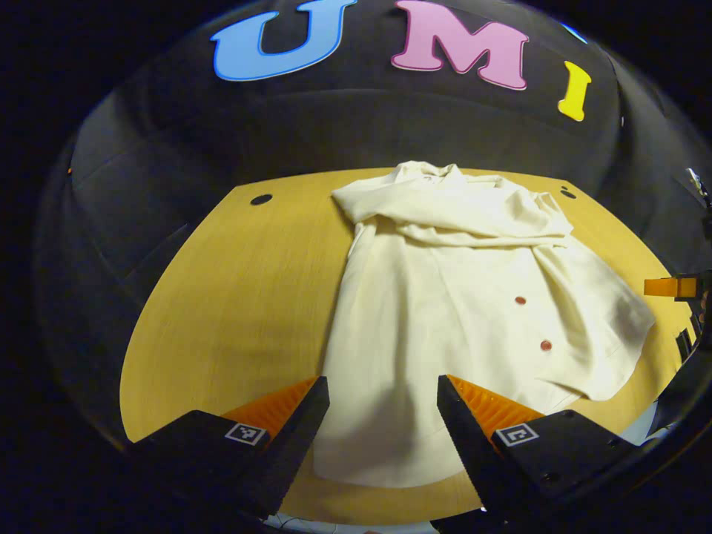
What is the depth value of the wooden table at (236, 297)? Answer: 29.6 centimeters
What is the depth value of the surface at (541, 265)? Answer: 26.1 centimeters
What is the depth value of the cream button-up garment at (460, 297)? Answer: 24.4 centimeters
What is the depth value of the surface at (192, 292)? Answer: 31.3 centimeters
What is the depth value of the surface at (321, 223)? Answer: 40.7 centimeters
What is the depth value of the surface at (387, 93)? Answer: 39.2 centimeters
